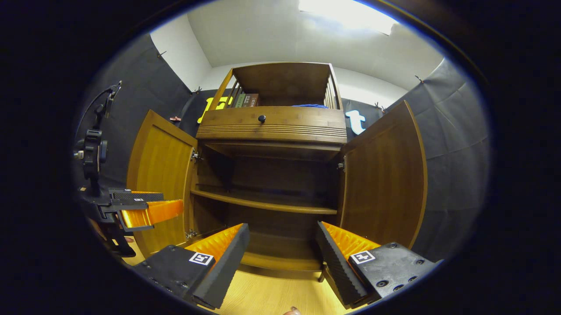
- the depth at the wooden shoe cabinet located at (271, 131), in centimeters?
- 44.9 cm.
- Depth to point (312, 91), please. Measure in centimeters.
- 81.4 cm.
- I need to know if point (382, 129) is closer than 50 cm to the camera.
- Yes.
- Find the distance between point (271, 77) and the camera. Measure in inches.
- 28.3 in.
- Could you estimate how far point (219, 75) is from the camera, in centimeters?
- 154.5 cm.
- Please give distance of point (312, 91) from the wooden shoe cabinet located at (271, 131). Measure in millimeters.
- 599 mm.
